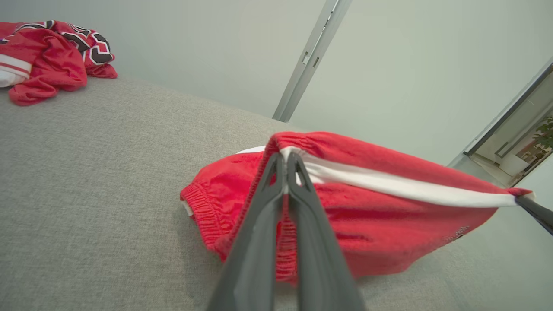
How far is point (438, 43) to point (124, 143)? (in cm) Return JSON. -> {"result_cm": 100.4}
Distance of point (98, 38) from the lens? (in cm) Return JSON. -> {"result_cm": 30.6}
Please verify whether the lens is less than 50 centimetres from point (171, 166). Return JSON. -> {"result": true}
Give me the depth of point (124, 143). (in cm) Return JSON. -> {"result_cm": 23.3}
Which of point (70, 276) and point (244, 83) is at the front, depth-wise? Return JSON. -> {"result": "point (70, 276)"}
